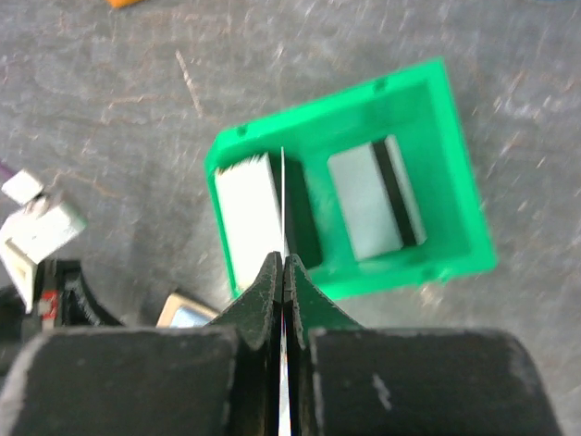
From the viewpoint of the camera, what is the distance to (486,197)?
26.5 cm

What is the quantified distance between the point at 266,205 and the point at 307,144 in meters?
0.060

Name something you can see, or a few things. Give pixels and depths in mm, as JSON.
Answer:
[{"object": "green bin", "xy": [327, 110], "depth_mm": 224}]

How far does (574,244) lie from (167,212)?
325 mm

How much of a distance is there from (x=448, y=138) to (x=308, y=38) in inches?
6.57

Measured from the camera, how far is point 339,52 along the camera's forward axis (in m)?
0.295

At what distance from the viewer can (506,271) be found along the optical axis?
0.855ft

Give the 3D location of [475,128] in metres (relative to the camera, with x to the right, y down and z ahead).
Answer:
(0.137, -0.067, 0.268)

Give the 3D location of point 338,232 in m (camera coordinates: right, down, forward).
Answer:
(0.039, 0.012, 0.294)

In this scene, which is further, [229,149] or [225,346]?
[229,149]

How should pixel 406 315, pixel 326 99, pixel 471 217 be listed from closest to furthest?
pixel 471 217, pixel 326 99, pixel 406 315

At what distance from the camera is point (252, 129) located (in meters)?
0.236

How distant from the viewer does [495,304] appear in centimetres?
26.2

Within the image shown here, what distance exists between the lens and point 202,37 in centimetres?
32.9

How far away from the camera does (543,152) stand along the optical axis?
255 millimetres

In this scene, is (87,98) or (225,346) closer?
(225,346)

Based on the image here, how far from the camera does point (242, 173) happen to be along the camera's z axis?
25.7 centimetres

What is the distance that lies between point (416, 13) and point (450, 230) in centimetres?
16.9
